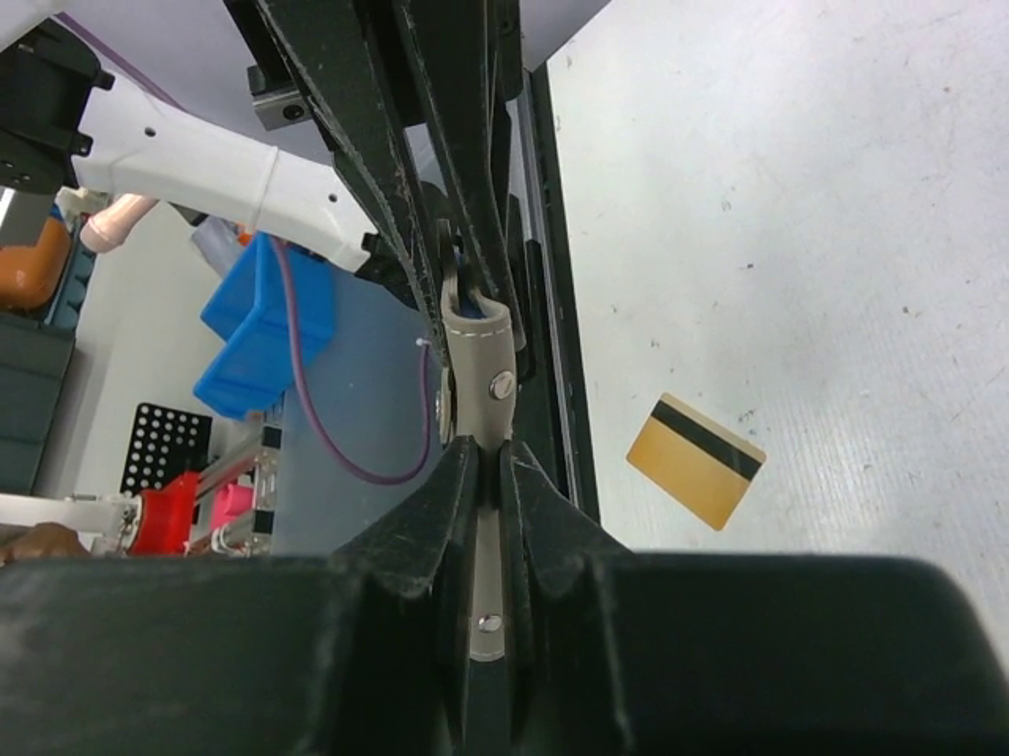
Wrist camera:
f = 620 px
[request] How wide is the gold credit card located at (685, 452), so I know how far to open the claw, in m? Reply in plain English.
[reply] About 0.054 meters across.
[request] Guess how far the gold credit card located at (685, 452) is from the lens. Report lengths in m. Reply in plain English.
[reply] 0.393 meters or so.
